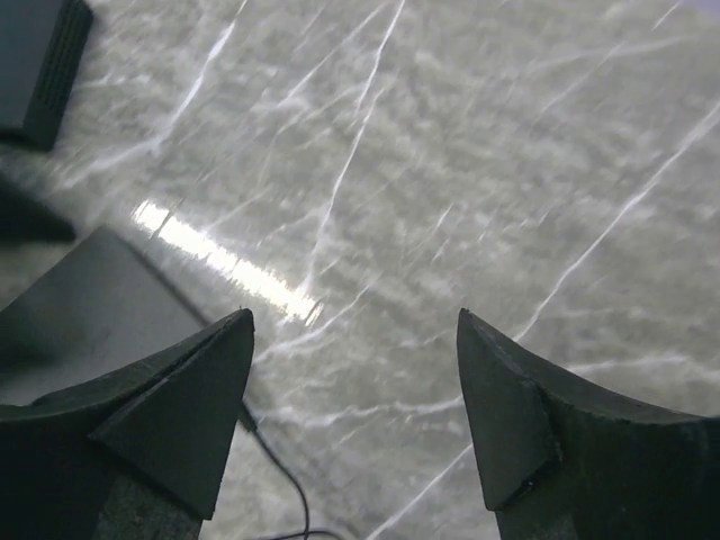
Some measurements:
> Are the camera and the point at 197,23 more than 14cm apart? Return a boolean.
True
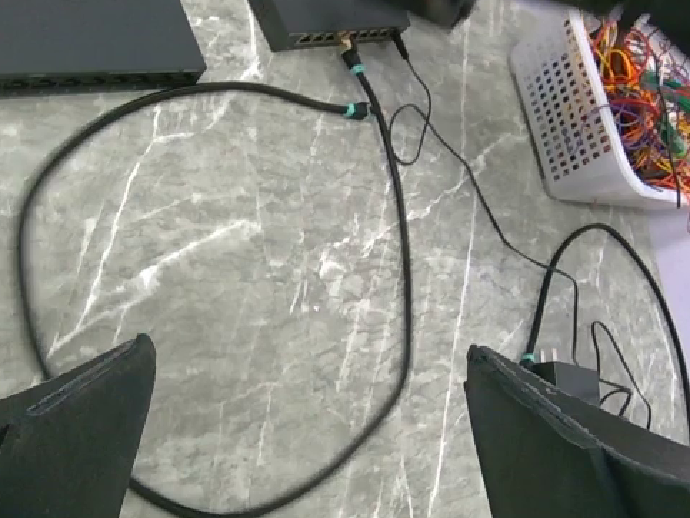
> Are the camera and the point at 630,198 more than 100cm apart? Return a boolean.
False
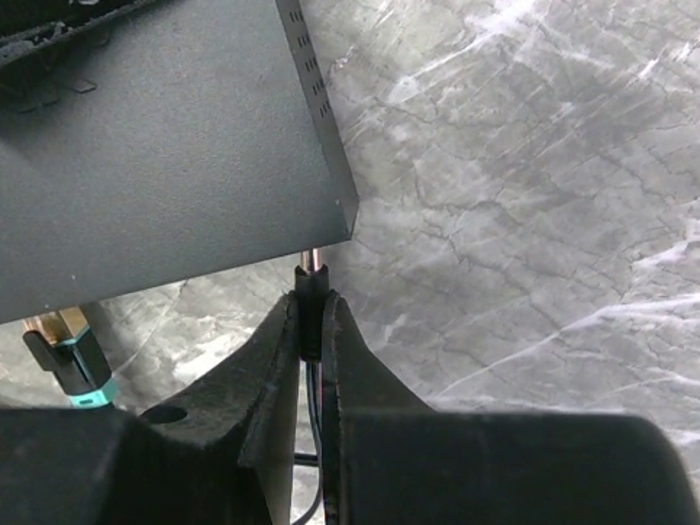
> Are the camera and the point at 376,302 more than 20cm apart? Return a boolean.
False
